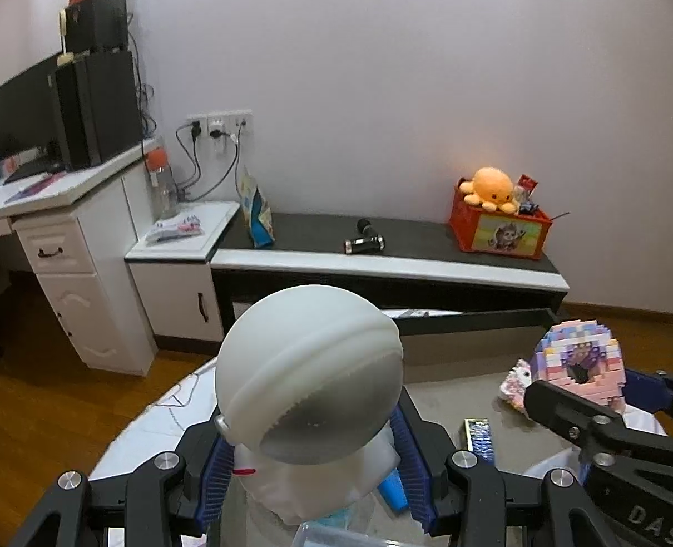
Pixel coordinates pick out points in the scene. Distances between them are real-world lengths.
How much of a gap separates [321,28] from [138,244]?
36.69 inches

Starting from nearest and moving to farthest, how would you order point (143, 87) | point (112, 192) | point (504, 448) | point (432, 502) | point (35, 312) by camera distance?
1. point (432, 502)
2. point (504, 448)
3. point (112, 192)
4. point (143, 87)
5. point (35, 312)

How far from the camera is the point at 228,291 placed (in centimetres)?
104.1

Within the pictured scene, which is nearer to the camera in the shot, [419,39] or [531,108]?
[419,39]

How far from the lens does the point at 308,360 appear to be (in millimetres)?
72

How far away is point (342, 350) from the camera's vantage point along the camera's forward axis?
0.07m

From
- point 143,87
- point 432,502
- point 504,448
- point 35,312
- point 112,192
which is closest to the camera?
point 432,502

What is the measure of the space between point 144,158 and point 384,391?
1239mm

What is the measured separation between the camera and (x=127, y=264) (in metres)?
0.97

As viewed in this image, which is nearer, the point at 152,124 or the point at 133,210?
the point at 133,210

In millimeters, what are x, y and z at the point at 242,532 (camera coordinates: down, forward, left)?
(153, 156, 54)

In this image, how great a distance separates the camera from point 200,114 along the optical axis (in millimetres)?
1068

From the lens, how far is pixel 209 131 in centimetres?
109.1

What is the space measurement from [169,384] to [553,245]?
165.7cm

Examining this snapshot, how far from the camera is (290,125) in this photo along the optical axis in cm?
110.0

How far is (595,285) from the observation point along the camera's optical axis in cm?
140.1

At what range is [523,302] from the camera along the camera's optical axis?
1.00 meters

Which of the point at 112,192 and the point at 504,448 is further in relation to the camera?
the point at 112,192

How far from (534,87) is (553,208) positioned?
1.658ft

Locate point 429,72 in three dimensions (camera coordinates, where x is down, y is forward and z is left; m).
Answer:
(-0.679, 0.980, -0.318)

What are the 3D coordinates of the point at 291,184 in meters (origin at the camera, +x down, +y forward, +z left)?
(-0.326, 1.217, 0.159)

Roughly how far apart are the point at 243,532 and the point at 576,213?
1588 millimetres

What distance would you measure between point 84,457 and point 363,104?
149.1 cm
